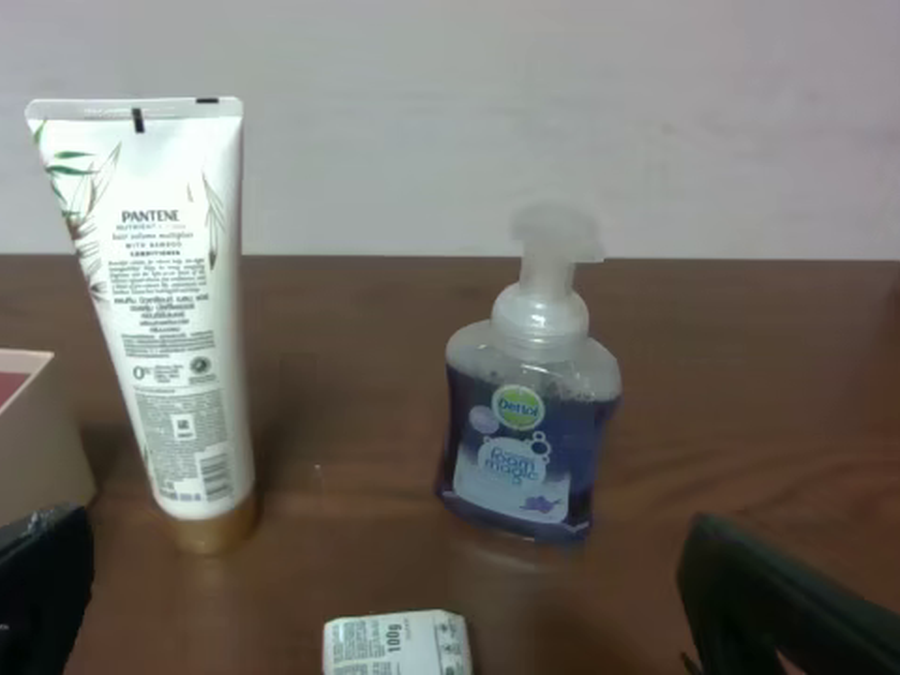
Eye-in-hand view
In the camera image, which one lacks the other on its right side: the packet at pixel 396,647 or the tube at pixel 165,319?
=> the packet
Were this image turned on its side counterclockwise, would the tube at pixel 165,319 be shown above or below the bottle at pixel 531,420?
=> below
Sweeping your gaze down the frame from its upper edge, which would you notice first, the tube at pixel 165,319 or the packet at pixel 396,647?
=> the tube
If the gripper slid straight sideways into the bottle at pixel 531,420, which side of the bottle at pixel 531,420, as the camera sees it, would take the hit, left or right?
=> left
